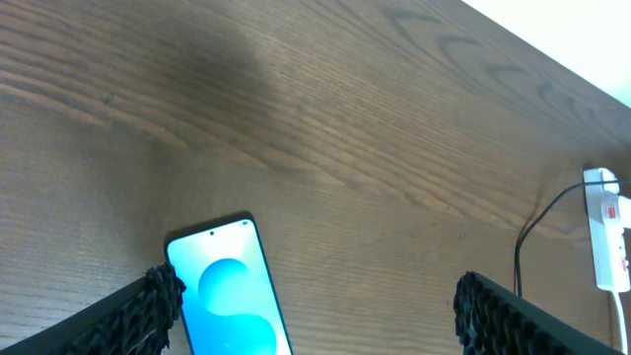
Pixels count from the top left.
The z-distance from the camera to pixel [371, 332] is 320 mm.
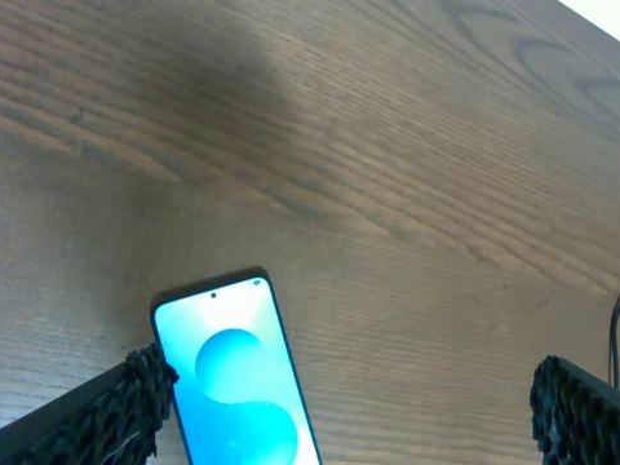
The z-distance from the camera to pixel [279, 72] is 324 mm.
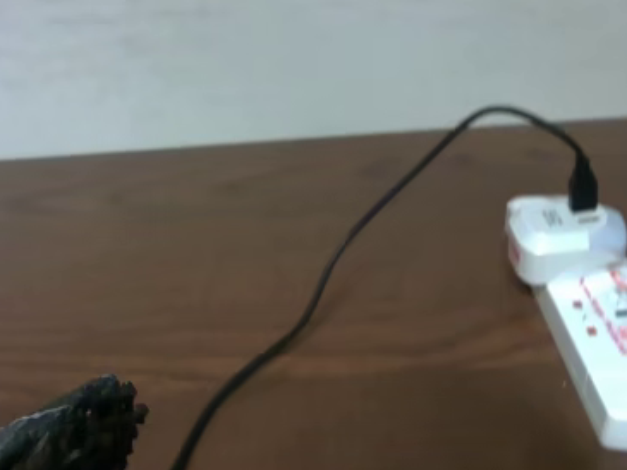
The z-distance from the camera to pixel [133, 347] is 376 mm.
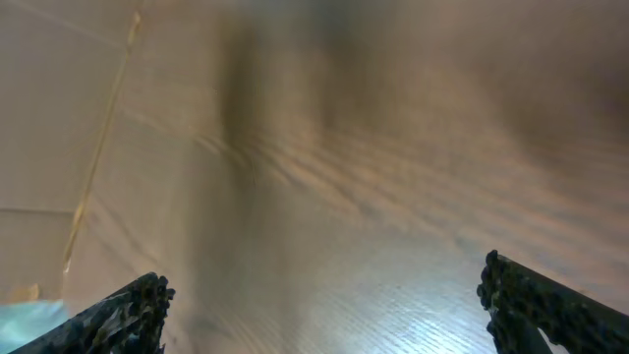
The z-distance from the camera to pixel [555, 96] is 202 mm.
